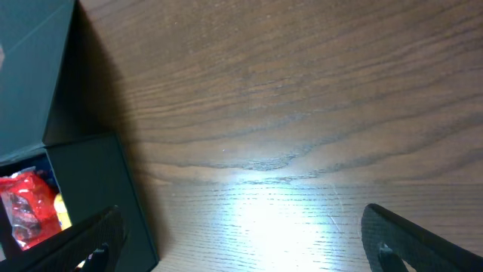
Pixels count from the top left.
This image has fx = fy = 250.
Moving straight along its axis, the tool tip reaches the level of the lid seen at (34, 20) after 0.29 m.
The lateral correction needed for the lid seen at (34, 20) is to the left.
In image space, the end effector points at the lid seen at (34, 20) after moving up.
